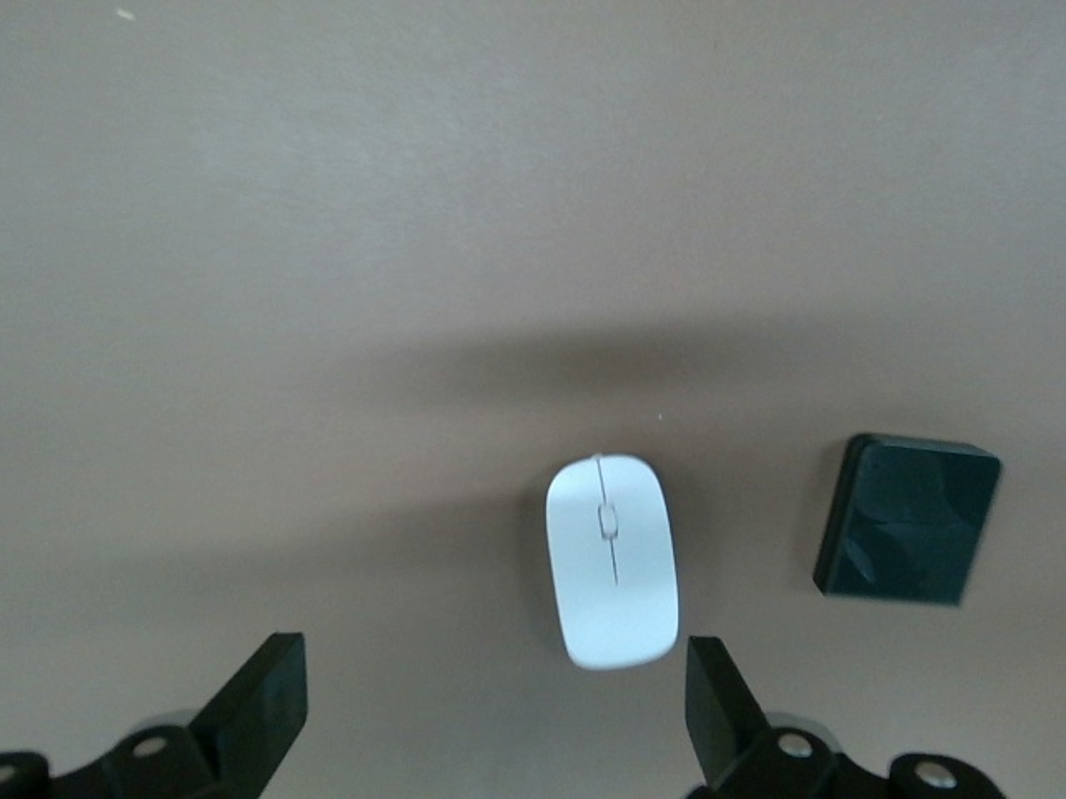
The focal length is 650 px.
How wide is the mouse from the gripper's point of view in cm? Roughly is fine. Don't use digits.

Six centimetres

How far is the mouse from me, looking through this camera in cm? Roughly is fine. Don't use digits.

Thirty-one centimetres

